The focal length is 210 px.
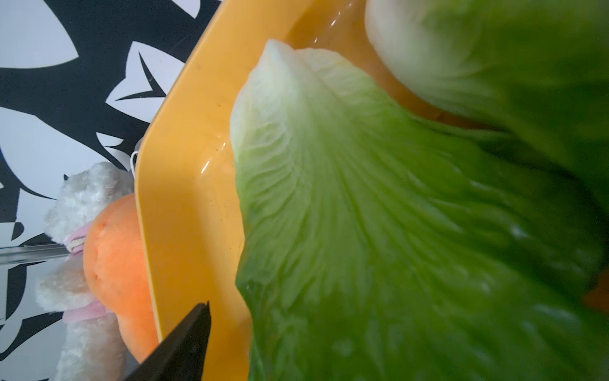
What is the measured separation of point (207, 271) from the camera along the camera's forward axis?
21.7cm

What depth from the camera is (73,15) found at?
0.211 meters

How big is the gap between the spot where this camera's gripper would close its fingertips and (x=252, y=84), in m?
0.114

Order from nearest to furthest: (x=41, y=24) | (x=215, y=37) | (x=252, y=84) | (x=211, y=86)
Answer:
1. (x=252, y=84)
2. (x=215, y=37)
3. (x=211, y=86)
4. (x=41, y=24)

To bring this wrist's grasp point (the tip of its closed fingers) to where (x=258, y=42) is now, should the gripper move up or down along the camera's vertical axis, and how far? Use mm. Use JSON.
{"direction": "up", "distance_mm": 155}

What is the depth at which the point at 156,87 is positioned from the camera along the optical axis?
303 millimetres

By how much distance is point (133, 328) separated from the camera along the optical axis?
8.42 inches

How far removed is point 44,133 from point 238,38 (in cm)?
35.3

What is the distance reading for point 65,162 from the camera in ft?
1.189

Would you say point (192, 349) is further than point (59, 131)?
No

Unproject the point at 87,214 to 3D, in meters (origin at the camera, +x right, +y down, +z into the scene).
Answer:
(-0.255, 0.026, 0.264)

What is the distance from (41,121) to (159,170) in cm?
23.4

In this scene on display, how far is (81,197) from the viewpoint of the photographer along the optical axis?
0.872 feet

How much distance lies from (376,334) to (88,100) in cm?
40.6

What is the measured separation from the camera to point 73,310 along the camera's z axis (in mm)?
243

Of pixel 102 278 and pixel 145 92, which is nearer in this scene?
pixel 102 278

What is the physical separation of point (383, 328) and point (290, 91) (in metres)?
0.103

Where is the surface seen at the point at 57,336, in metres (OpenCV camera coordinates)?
(-0.597, 0.340, 0.538)

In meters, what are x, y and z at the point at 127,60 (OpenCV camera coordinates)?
(-0.203, -0.151, 0.262)

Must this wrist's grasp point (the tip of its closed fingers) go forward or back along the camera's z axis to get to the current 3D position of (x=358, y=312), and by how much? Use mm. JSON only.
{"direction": "back", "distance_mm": 19}

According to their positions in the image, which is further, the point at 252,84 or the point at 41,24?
the point at 41,24

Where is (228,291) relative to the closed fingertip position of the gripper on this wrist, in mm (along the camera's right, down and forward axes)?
(-66, 43, 121)

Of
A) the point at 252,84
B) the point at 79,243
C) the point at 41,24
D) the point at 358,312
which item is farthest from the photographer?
the point at 79,243

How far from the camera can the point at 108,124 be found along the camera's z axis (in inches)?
12.88

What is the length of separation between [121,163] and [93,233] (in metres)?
0.262

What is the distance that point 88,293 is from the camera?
0.734ft

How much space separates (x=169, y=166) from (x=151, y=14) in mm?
159
